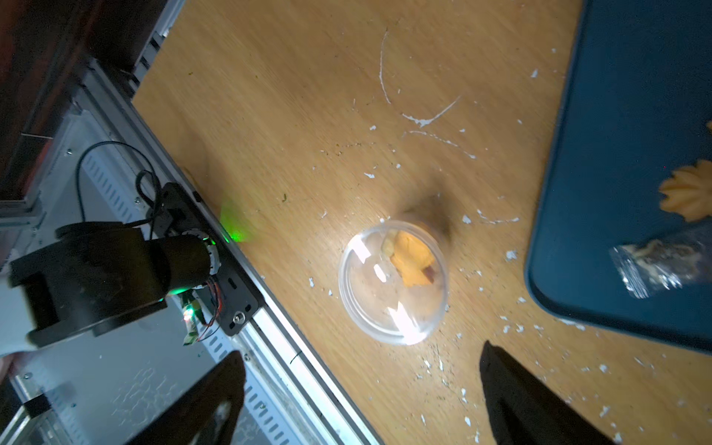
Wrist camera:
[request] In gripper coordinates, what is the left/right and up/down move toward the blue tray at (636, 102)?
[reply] right by 21.5 cm, then up by 7.8 cm
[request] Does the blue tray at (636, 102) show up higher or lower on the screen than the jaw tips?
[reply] higher
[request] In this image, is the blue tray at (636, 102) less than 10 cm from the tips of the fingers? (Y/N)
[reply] N
